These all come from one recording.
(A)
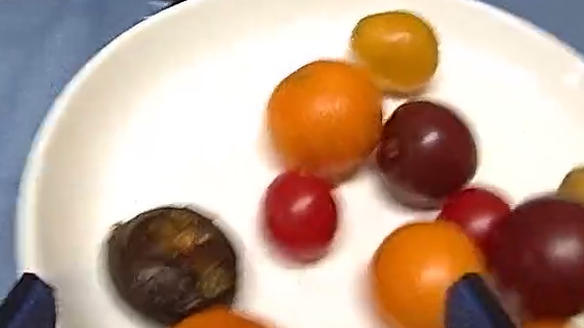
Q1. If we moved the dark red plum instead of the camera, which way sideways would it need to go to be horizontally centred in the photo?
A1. left

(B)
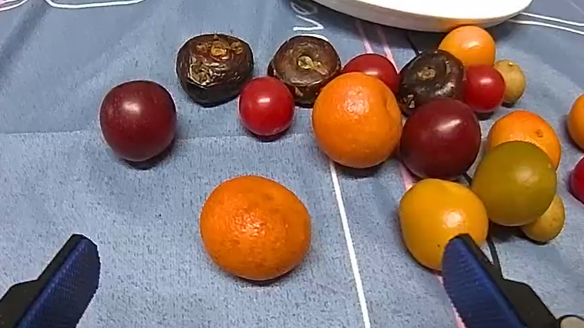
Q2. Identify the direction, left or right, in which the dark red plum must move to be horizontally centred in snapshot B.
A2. right

